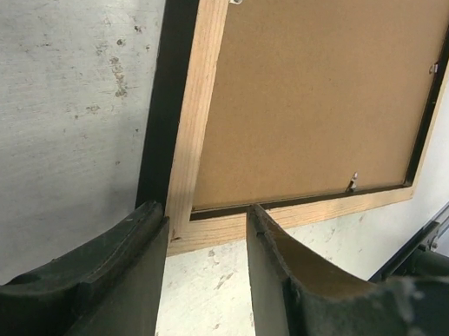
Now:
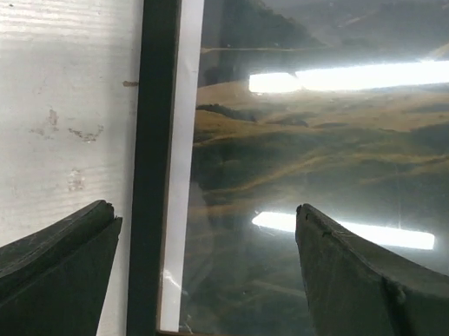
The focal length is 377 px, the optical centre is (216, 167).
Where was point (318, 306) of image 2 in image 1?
on the gripper
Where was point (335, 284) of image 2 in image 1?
on the gripper
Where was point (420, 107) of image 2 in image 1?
out of view
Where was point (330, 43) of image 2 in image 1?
out of view
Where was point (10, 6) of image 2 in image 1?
out of view
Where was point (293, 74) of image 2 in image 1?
out of view
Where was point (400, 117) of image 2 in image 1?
out of view
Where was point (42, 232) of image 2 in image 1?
on the gripper
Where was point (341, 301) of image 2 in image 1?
on the gripper
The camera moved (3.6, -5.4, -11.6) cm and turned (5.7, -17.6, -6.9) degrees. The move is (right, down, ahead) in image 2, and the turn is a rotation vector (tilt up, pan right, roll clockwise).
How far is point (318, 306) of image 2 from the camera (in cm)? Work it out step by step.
Match in image 1: it moves with the camera, so can't triangulate
Estimated depth ≈ 11.5 cm
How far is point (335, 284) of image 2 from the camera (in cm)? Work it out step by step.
Match in image 1: it moves with the camera, so can't triangulate
Estimated depth ≈ 9.8 cm
